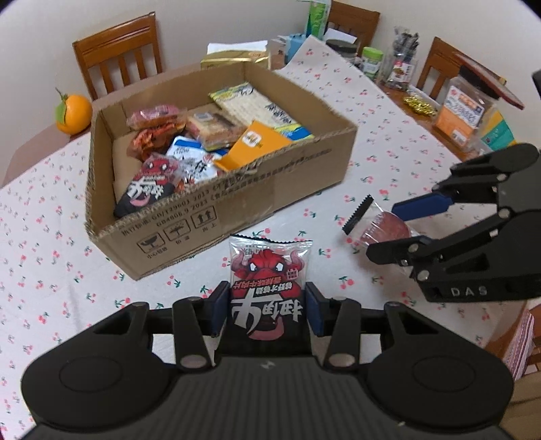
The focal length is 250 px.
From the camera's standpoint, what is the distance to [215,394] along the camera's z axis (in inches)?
1.85

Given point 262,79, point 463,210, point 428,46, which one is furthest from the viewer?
point 428,46

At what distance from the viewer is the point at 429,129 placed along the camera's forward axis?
1.236ft

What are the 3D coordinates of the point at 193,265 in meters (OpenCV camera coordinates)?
(-0.068, 0.035, 0.223)

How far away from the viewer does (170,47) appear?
916 millimetres

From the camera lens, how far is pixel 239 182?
19.0 centimetres

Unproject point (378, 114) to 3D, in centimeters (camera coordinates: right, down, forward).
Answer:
(19.9, -20.1, 38.6)

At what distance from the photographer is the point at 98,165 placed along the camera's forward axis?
0.221 meters

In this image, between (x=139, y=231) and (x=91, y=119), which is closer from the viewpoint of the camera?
(x=139, y=231)

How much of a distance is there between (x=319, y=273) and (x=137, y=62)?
1178 mm

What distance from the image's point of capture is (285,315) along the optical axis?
13.6cm

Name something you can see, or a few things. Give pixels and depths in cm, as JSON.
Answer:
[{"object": "red bull snack packet", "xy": [268, 281], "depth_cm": 14.9}, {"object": "open cardboard box", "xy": [236, 200], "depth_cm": 20.4}]

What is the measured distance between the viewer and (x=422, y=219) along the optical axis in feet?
0.844

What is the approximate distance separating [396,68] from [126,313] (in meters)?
0.622

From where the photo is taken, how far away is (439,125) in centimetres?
36.6

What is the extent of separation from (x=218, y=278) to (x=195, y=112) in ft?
0.890

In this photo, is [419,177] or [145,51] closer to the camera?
[419,177]

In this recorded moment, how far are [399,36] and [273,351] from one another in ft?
2.022
